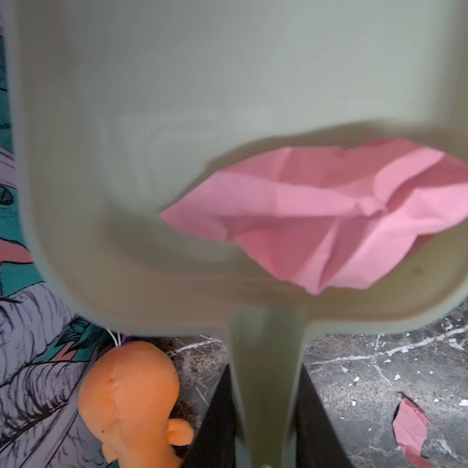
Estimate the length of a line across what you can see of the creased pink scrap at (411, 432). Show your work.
True size ≈ 4.2 cm
Edge pixels: (394, 432), (427, 432)
Size in pixels = 427 - 394 = 33 px
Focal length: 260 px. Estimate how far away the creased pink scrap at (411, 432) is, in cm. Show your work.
Distance = focal length * true size / size in pixels = 260 * 4.2 / 33 = 33.1 cm
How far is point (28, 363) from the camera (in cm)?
30.4
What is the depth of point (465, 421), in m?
0.35
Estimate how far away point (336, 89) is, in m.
0.07
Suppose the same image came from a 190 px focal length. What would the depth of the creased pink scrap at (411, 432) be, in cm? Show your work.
Distance = focal length * true size / size in pixels = 190 * 4.2 / 33 = 24.2 cm
